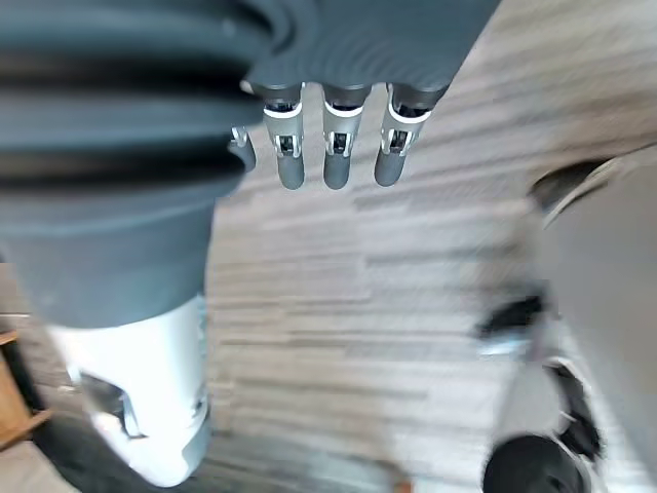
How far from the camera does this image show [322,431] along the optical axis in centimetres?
90.1

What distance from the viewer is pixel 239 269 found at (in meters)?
0.88

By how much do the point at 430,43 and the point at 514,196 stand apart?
2.066 ft

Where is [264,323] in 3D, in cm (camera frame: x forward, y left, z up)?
(88.9, 16.1, -18.5)

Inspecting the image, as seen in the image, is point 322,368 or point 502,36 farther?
point 322,368

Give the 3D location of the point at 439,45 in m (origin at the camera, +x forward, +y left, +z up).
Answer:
(0.070, -0.027, 0.048)

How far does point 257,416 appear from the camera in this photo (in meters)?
0.97

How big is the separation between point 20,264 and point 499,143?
2.233ft

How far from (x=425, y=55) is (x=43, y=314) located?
11.0 cm

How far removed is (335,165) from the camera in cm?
16.4

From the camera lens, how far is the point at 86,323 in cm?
7.3

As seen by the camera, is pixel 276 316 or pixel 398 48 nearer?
pixel 398 48

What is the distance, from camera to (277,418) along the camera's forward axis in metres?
0.95

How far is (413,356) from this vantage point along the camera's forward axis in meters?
0.76

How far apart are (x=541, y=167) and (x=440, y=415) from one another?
0.60 metres

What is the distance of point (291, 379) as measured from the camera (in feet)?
2.95

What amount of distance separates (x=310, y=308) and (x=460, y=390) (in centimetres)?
40.9

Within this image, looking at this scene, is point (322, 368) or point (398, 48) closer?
point (398, 48)

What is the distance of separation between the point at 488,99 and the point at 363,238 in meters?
0.36

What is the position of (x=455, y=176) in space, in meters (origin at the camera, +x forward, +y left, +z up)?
(0.617, -0.269, 0.164)

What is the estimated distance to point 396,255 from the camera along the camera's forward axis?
2.317 ft

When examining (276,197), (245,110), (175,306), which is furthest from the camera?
(276,197)

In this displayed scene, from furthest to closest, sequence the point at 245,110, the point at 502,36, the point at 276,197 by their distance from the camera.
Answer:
the point at 276,197
the point at 502,36
the point at 245,110
